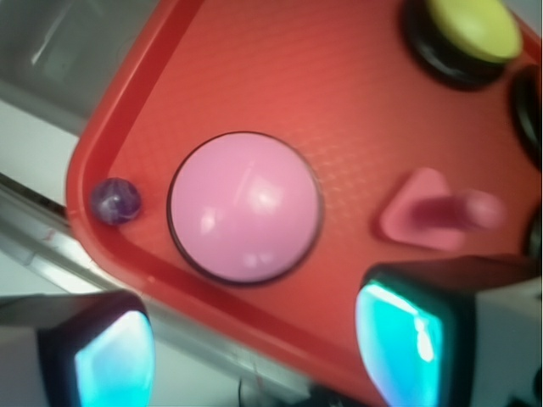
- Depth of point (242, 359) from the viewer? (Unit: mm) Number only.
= 149
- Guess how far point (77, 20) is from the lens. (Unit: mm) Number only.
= 170
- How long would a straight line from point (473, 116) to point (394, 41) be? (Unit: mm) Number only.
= 71
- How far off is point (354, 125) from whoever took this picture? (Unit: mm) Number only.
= 167
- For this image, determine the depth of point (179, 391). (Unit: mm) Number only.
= 156
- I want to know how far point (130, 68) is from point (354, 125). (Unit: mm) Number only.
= 134
